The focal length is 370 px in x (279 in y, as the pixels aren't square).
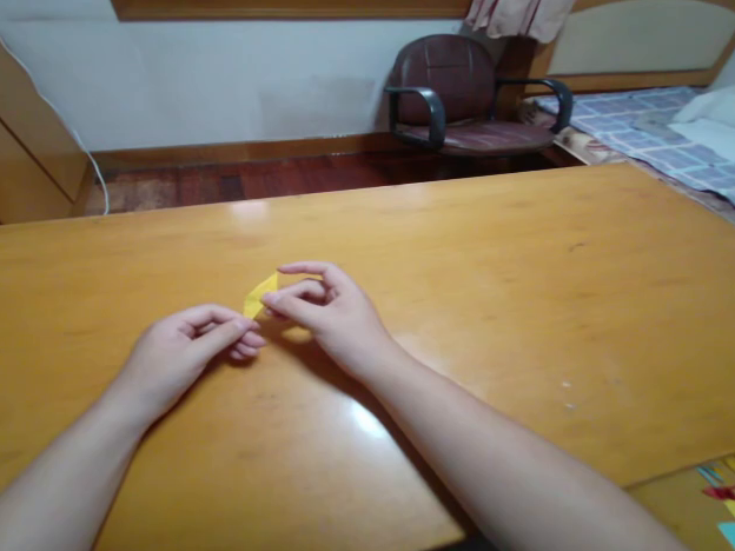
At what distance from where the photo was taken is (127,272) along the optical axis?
1.292ft

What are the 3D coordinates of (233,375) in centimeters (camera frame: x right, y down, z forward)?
(-12.8, 12.5, 34.8)

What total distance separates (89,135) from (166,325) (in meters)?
1.66

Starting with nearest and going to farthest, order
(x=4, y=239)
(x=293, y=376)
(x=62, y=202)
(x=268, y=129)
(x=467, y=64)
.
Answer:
(x=293, y=376), (x=4, y=239), (x=62, y=202), (x=467, y=64), (x=268, y=129)

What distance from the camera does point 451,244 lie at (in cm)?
49.3

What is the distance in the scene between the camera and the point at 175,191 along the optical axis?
1521 millimetres

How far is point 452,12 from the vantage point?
4.402ft

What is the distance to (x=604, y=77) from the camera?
6.156ft

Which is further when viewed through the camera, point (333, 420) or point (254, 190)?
point (254, 190)

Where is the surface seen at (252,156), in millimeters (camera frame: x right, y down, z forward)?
(-559, -771, 1681)

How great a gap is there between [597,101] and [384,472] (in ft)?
6.70

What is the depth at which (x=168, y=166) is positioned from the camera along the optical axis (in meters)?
1.58

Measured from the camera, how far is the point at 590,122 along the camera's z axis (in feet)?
4.78

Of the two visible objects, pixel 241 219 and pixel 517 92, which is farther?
pixel 517 92

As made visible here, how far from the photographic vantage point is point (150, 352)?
269mm

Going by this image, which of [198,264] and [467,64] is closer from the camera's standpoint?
[198,264]

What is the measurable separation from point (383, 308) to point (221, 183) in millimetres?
1512

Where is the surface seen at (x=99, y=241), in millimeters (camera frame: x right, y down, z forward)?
(-331, -55, 420)

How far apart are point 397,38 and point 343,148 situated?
2.073ft

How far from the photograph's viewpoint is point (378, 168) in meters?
1.82

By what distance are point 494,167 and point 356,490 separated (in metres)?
2.06

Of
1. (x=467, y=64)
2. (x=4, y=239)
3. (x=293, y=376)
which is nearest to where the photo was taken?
(x=293, y=376)

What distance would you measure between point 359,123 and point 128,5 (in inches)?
40.00
